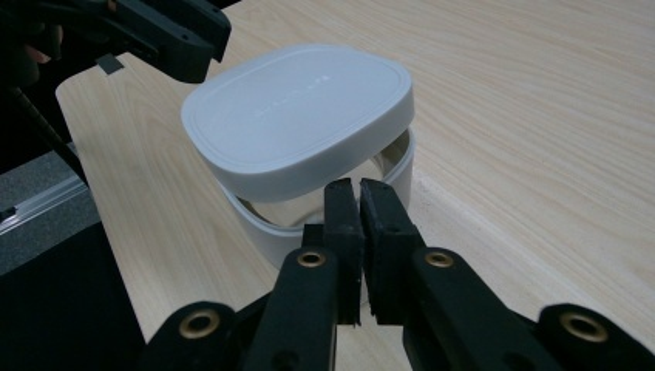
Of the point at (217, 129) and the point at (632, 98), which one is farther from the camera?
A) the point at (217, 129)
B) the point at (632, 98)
B)
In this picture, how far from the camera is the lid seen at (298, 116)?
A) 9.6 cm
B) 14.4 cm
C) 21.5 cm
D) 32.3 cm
A)
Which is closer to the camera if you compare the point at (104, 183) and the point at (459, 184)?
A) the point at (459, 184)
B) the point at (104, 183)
A)
